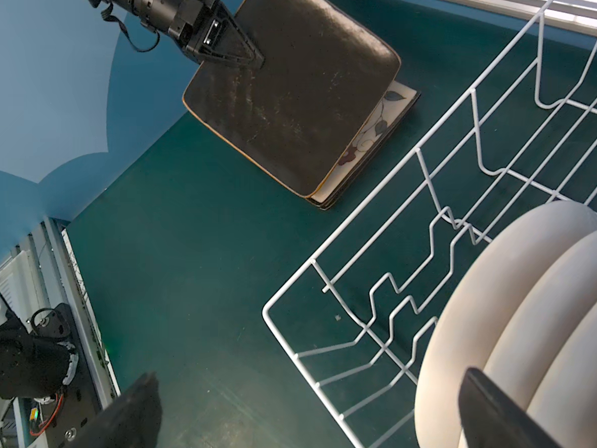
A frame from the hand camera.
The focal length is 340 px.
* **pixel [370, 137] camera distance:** 453 mm
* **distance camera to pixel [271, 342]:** 417 mm
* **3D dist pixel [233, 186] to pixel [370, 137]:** 228 mm
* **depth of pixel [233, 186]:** 545 mm
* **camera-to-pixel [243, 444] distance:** 382 mm
